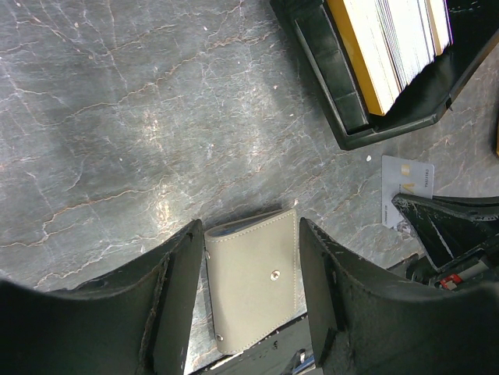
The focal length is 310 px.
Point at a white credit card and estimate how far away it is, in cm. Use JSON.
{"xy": [404, 176], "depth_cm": 30.4}
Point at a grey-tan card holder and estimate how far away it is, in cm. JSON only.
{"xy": [252, 257], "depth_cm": 22.7}
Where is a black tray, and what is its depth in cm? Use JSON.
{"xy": [307, 23], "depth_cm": 17.7}
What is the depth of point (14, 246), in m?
0.156
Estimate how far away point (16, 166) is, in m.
0.148
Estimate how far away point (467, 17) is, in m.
0.255
